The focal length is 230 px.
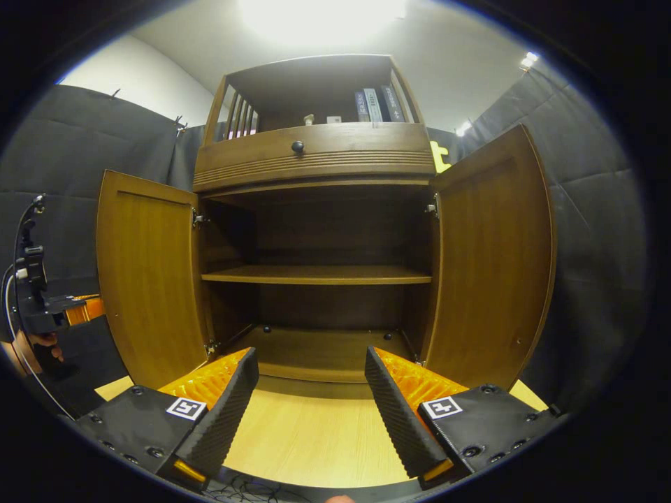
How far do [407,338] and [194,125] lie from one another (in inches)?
74.06

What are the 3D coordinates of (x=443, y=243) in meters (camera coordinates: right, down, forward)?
(0.212, -0.019, 0.404)

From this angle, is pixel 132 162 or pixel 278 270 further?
pixel 132 162

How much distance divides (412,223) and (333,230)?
0.944 feet

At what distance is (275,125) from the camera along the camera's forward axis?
0.83 m

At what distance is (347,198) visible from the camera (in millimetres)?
600

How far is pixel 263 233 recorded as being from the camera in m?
0.81

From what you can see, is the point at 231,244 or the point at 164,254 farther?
the point at 231,244

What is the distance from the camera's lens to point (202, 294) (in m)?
0.49

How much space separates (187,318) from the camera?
42.8cm

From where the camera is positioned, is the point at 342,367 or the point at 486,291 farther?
the point at 342,367

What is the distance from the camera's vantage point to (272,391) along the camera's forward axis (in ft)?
1.63

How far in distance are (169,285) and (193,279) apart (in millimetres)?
75

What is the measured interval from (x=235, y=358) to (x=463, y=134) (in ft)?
5.76

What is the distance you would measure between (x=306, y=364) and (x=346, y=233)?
50.7 cm

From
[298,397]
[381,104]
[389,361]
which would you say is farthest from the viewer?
[381,104]

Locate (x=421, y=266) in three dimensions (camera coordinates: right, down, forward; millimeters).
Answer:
(217, 41, 532)

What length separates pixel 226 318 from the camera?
59.4cm

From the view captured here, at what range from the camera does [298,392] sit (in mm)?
502

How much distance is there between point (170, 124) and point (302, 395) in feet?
5.62

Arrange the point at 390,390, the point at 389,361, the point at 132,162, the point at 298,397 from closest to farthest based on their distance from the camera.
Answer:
the point at 390,390
the point at 389,361
the point at 298,397
the point at 132,162

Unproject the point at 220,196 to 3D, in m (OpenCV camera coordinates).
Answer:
(-0.274, -0.153, 0.477)

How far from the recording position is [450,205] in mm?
362
